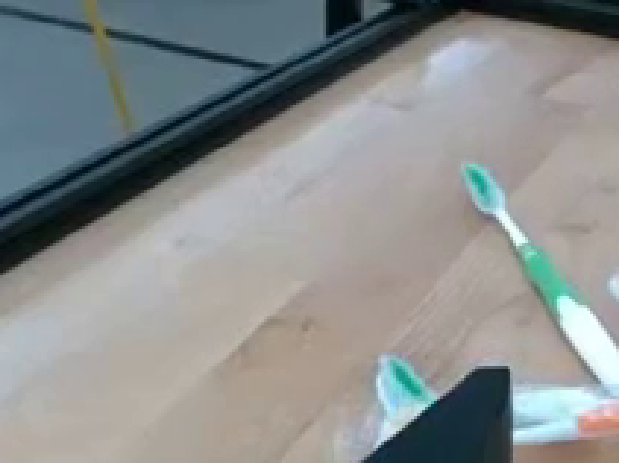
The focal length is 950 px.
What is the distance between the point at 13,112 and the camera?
2843 mm

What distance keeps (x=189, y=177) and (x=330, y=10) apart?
303 mm

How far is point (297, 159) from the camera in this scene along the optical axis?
1.714 ft

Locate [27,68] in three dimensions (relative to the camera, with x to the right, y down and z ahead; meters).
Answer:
(-0.821, -0.493, 3.150)

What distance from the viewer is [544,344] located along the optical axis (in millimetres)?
368

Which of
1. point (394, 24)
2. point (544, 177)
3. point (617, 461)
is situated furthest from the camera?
point (394, 24)

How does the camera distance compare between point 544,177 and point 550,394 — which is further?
point 544,177

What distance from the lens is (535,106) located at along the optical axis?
0.592m

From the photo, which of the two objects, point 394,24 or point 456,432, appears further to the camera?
point 394,24

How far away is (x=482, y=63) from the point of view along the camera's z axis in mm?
665

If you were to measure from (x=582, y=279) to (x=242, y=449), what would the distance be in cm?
17.1

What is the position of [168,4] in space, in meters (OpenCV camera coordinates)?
(-0.498, -0.848, 3.764)

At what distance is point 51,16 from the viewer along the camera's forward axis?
11.854ft

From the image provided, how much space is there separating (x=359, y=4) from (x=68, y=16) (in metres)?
3.036

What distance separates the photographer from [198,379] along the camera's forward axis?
36.1cm

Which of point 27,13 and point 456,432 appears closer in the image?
point 456,432

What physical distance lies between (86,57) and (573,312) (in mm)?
3044

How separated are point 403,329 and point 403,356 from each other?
0.054 ft

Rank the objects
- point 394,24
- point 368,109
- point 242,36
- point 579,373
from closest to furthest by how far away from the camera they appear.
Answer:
point 579,373
point 368,109
point 394,24
point 242,36

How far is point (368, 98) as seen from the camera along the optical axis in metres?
0.601

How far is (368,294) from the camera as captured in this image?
1.332 ft

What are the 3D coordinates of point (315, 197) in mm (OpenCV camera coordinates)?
(5, -17, 484)

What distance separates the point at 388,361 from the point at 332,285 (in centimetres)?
8.3
